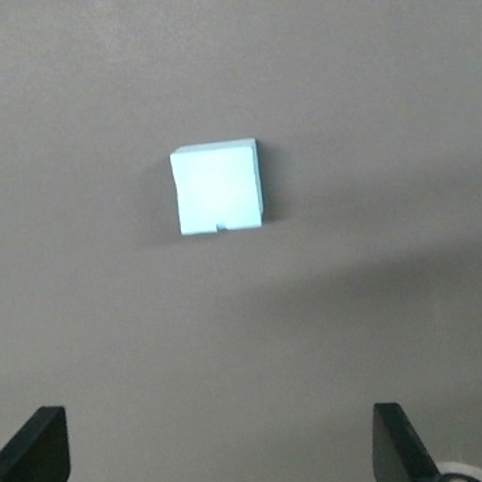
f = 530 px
Going 0.5 m along the direction the fingers point: short of the block still?
No.

Tell me the horizontal and vertical moves to align the end effector with the block. Give it in m. No need to be exact.
left: 0.02, up: 0.09

